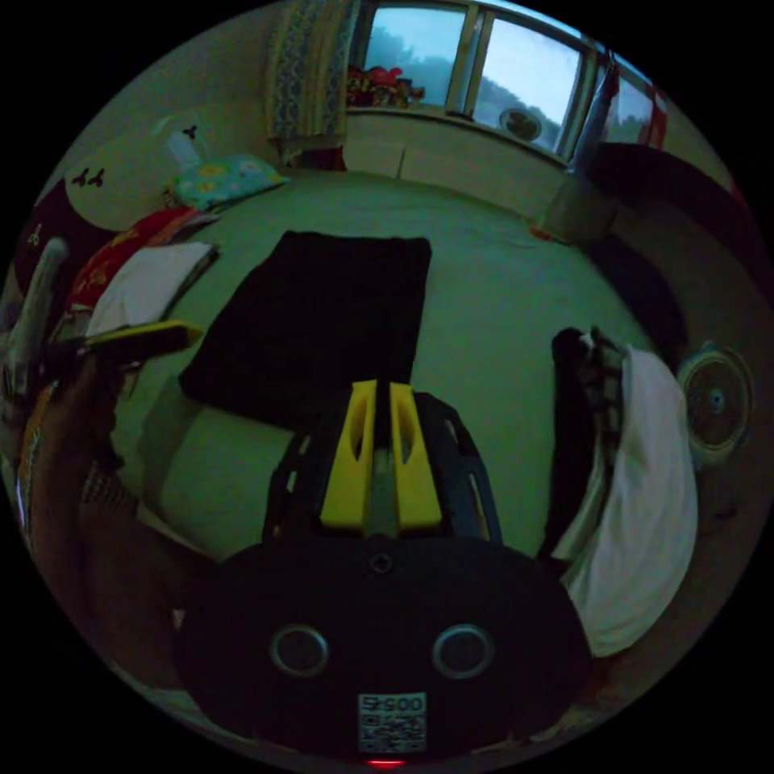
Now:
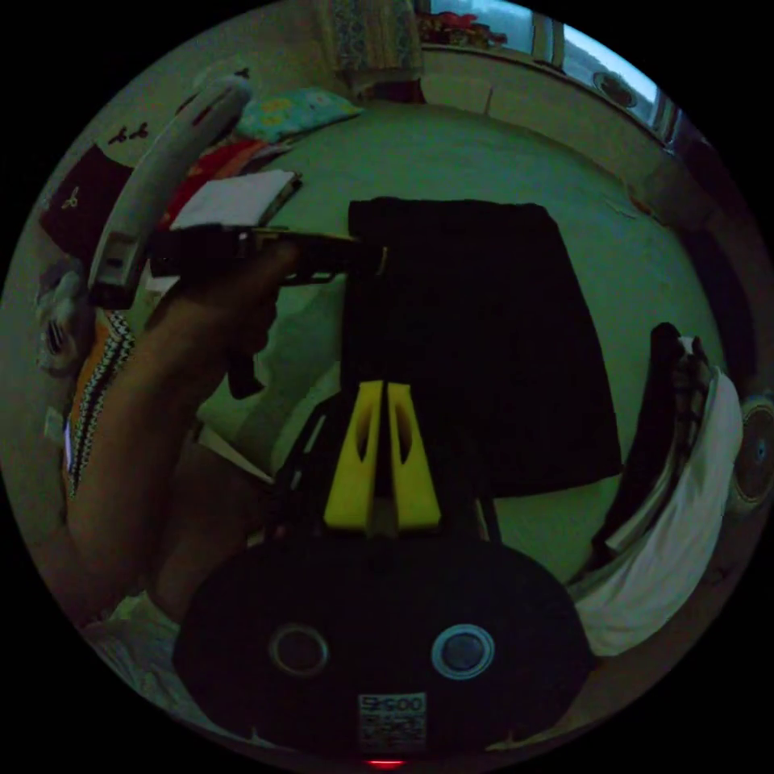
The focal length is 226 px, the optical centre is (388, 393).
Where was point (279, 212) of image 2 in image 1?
[196, 283]
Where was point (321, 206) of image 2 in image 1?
[231, 278]
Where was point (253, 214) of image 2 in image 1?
[170, 286]
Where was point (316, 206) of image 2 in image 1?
[227, 278]
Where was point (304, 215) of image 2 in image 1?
[216, 286]
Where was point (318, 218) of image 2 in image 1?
[227, 289]
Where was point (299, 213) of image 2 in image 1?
[212, 284]
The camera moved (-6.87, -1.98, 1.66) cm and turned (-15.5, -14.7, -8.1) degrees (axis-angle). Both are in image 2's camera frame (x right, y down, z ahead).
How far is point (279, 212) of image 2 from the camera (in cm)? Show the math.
Same point in image 1: (196, 283)
Lens distortion: too large to triangulate
Depth ≈ 40.4 cm
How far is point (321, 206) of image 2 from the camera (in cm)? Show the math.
Same point in image 1: (231, 278)
Lens distortion: too large to triangulate
Depth ≈ 39.0 cm
